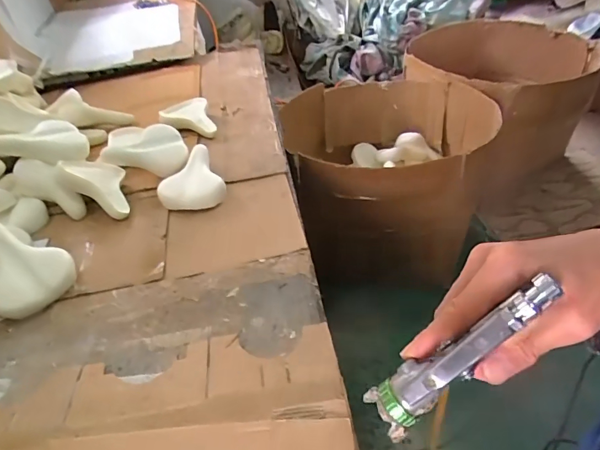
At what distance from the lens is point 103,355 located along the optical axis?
2.783 ft

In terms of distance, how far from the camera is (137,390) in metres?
0.749

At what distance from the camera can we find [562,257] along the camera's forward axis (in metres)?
0.247

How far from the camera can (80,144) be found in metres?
1.392

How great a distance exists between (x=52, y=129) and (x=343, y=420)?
125.7 cm

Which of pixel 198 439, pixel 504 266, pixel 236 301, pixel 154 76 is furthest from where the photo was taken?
pixel 154 76

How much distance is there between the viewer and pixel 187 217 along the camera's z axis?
123.1 centimetres

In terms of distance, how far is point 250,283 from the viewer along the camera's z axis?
98.3cm

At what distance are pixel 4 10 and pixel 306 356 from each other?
2.591 meters

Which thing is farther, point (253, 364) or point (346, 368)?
point (346, 368)

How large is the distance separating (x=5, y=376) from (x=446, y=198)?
1384mm

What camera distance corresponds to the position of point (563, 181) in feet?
7.541

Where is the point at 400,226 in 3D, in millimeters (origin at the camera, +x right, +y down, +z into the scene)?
(389, 7, 1596)

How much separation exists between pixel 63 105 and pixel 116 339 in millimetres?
1125

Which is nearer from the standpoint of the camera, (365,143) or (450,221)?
(450,221)

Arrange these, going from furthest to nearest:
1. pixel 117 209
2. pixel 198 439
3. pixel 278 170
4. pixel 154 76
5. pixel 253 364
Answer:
1. pixel 154 76
2. pixel 278 170
3. pixel 117 209
4. pixel 253 364
5. pixel 198 439

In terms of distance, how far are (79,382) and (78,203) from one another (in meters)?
0.655

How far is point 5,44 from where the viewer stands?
210.4 centimetres

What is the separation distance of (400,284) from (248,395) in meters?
1.219

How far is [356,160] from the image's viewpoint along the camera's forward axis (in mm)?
2325

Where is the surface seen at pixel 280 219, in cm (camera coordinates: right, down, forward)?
(-5.8, -1.6, 126.2)

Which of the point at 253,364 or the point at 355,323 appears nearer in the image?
the point at 253,364

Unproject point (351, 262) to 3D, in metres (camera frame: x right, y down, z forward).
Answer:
(0.213, 0.155, 1.724)
